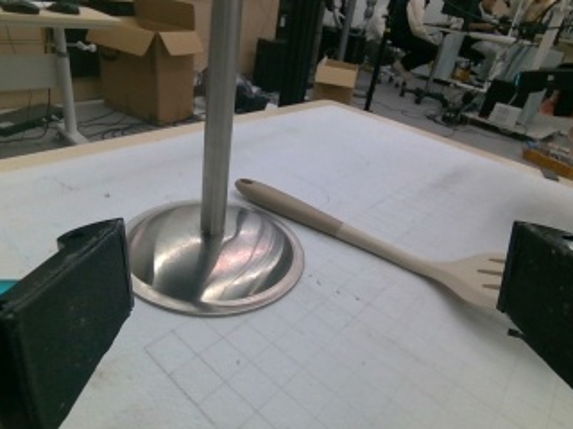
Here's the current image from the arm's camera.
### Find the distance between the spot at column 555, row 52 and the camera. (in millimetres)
2779 millimetres

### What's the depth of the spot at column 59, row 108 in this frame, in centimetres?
218.9 centimetres

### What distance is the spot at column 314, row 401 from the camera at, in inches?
8.3 inches

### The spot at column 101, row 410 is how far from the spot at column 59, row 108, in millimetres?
2448 millimetres

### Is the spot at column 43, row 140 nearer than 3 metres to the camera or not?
yes

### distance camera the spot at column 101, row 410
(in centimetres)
18.6 centimetres

